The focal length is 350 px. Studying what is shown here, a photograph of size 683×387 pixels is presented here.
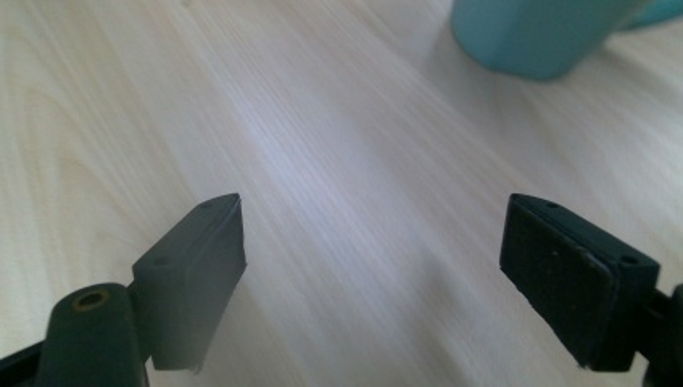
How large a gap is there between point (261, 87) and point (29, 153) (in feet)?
0.326

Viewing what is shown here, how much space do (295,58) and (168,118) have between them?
6.6cm

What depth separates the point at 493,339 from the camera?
13.1 cm

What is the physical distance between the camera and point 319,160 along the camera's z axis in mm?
152

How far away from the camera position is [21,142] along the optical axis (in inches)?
5.72

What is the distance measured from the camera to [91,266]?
126 millimetres

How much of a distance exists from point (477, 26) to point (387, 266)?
121mm

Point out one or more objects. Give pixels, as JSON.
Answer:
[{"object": "teal mug", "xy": [535, 36]}]

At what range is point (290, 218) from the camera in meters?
0.142

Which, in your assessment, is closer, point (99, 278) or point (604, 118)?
point (99, 278)

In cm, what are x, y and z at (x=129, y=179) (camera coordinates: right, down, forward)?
(-8.6, -0.5, 14.1)

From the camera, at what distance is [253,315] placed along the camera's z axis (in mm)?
127

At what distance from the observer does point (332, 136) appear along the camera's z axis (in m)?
0.157

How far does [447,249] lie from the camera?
0.465ft

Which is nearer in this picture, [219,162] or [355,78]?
[219,162]

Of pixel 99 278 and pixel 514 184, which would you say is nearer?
pixel 99 278

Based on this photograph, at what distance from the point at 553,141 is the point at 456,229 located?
0.068 m

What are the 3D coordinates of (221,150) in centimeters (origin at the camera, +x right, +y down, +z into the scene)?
(-5.1, -1.8, 15.1)
